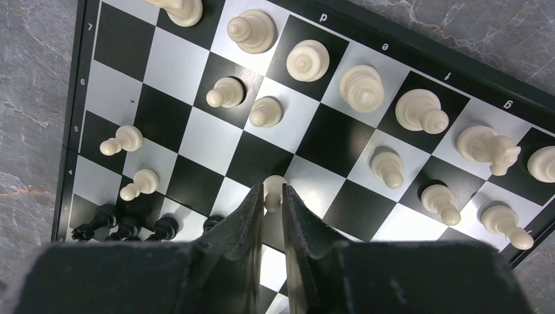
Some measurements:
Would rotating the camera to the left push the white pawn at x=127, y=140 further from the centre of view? no
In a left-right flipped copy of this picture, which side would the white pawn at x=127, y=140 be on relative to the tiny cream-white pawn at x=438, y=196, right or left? right
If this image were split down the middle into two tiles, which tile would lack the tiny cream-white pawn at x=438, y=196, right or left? left
